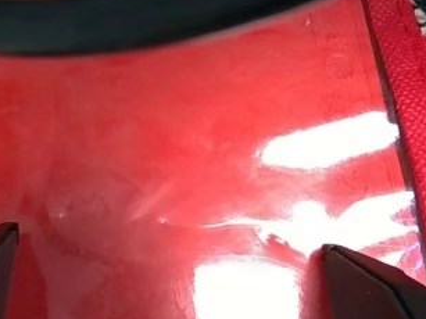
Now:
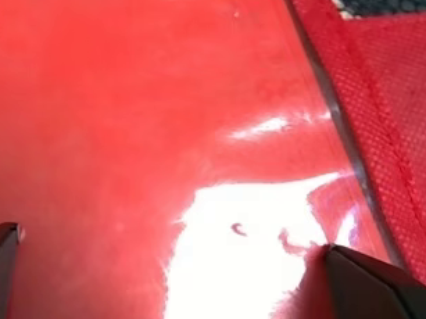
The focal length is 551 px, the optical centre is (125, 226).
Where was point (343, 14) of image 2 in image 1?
[423, 30]
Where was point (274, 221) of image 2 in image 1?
[314, 239]
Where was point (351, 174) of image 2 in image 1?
[406, 203]
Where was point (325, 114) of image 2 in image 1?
[388, 136]
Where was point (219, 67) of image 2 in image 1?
[282, 76]
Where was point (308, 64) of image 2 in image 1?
[376, 81]
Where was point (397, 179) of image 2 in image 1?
out of view
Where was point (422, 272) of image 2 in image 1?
out of view
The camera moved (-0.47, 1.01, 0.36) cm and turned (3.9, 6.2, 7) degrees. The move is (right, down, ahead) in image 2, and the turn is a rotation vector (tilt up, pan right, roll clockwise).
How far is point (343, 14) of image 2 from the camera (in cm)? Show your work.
Same point in image 1: (423, 30)
Lens distortion: small
Without the rotation = (423, 30) rotated by (-3.9, -6.2, -7) degrees = (323, 51)
Parallax in y = 51 − 14 = 37 px
Pixels from centre = 51 − 226 = -175 px
Depth = (focal length × move down − pixels from centre × move ahead) / parallax = (551 × 1.01 − (-175) × 0.36) / 37 = (556.51 − (-63)) / 37 = 619.51 / 37 = 16.7 cm
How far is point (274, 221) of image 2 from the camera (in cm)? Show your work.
Same point in image 1: (314, 239)
Lens distortion: small
Without the rotation = (314, 239) rotated by (-3.9, -6.2, -7) degrees = (252, 257)
Parallax in y = 257 − 221 = 36 px
Pixels from centre = 257 − 226 = 31 px
Depth = (focal length × move down − pixels from centre × move ahead) / parallax = (551 × 1.01 − 31 × 0.36) / 36 = (556.51 − 11.16) / 36 = 545.35 / 36 = 15.1 cm
